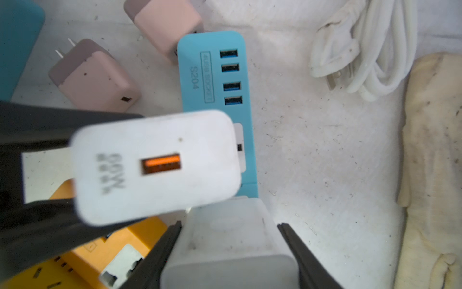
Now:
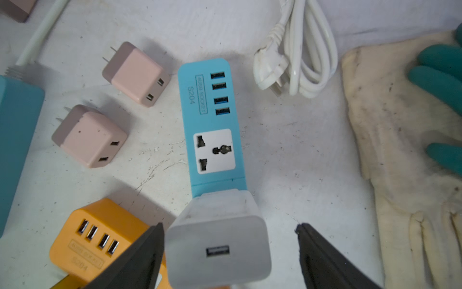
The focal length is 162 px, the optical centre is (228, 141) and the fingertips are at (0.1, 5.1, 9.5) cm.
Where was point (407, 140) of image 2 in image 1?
[459, 175]
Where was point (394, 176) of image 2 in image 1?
[437, 211]
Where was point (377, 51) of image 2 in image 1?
[459, 63]
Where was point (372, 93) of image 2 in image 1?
[438, 112]
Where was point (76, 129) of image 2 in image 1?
[81, 69]
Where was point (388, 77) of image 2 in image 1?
[459, 98]
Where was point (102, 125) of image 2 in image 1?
[114, 73]
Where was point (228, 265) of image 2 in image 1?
out of view
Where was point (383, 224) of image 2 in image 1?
[408, 257]
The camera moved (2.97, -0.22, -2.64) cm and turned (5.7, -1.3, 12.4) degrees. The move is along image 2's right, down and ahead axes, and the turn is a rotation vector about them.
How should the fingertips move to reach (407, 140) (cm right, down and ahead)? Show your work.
Same point in image 1: (459, 175)
Lens distortion: small
With the camera's turn undone = (459, 175) rotated by (-5.7, 1.3, -12.4) degrees = (477, 140)
Disparity in x = 477 - 407 = 70 px
Pixels from centre = 477 - 228 = 249 px
Depth = (focal length * move right - pixels from centre * move ahead) / disparity = (162 * 2.97 - 249 * (-2.64)) / 70 = (481.14 - (-657.36)) / 70 = 1138.5 / 70 = 16.3 cm
Right of the camera = (x - centre x) * depth / focal length = (407 - 228) * 16.3 / 162 = 18.0 cm
Down from the camera = (y - centre y) * depth / focal length = (140 - 141) * 16.3 / 162 = -0.1 cm
Offset = (right, down, depth) - fingertips = (18.0, -0.1, 16.3) - (0.1, 5.1, 9.5) = (17.9, -5.2, 6.8) cm
Between the fingers? no
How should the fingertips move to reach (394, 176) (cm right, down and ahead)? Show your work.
Same point in image 1: (437, 211)
Lens distortion: small
With the camera's turn undone = (437, 211) rotated by (-5.7, 1.3, -12.4) degrees = (468, 182)
Disparity in x = 468 - 394 = 74 px
Pixels from centre = 468 - 228 = 240 px
Depth = (focal length * move right - pixels from centre * move ahead) / disparity = (162 * 2.97 - 240 * (-2.64)) / 74 = (481.14 - (-633.6)) / 74 = 1114.74 / 74 = 15.1 cm
Right of the camera: about 15.6 cm
Down from the camera: about 3.0 cm
Offset = (right, down, depth) - fingertips = (15.6, 3.0, 15.1) - (0.1, 5.1, 9.5) = (15.5, -2.1, 5.6) cm
Between the fingers? no
